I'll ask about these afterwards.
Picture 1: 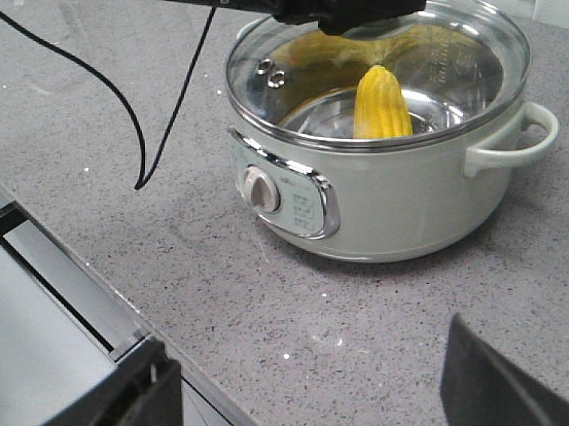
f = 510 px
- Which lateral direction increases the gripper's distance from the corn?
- Left.
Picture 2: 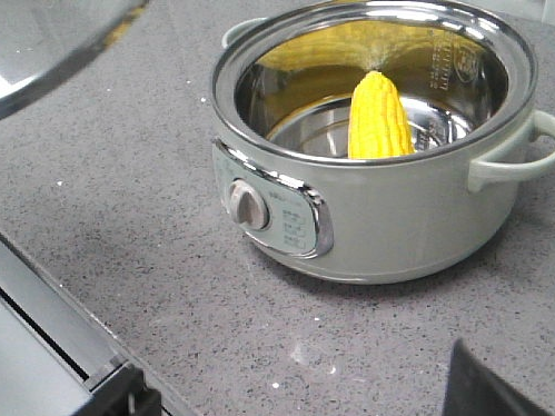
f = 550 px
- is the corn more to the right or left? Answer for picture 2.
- Right.
